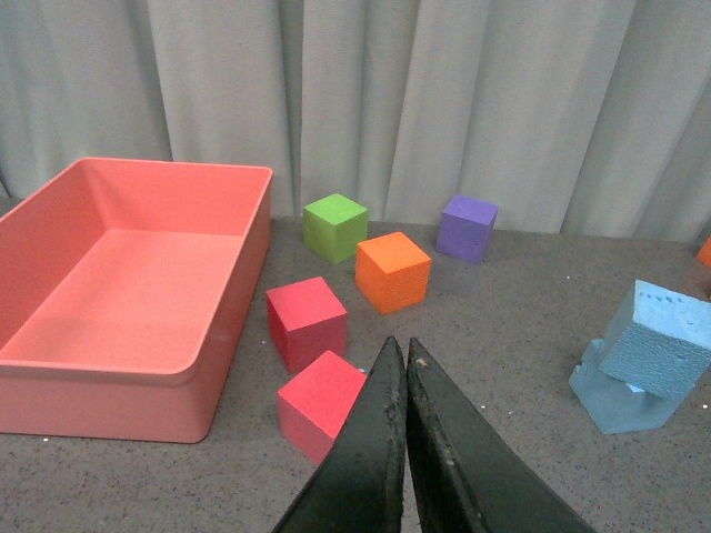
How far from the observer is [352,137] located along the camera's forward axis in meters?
0.59

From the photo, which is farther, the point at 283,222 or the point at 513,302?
the point at 283,222

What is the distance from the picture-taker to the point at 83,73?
552 mm

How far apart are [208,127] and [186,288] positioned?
0.23m

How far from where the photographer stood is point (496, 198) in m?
0.64

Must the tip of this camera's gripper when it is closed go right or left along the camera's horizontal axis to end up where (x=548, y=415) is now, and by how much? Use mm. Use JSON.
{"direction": "right", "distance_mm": 165}

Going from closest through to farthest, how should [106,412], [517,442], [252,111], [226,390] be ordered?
[106,412]
[517,442]
[226,390]
[252,111]

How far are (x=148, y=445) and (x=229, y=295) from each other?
13.7 cm

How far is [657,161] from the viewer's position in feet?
1.93

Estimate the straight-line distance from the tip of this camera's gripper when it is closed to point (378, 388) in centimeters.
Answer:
2.3

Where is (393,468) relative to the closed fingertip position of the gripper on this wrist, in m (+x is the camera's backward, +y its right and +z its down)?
(0.038, -0.005, 0.010)

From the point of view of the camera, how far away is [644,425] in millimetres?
386

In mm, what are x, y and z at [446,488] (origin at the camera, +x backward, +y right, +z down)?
(-67, 14, 33)

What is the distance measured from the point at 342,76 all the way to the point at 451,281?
11.25 inches

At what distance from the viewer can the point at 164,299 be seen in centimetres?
50.3

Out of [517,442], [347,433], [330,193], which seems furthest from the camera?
[330,193]

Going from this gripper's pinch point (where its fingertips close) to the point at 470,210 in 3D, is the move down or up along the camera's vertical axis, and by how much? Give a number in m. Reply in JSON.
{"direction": "up", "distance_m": 0.099}

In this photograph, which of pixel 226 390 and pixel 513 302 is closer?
pixel 226 390

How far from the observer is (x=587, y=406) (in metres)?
0.40

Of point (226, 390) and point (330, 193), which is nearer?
point (226, 390)

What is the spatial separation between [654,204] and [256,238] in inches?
22.92

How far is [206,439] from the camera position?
0.36 m

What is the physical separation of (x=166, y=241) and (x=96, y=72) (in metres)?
0.23

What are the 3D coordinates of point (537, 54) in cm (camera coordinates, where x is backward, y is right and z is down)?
(-52.6, 21.8, -26.1)

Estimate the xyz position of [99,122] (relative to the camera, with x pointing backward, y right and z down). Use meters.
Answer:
(-0.591, -0.344, -0.202)

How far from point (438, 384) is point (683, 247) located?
0.75m

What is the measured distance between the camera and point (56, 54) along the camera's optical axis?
0.54 meters
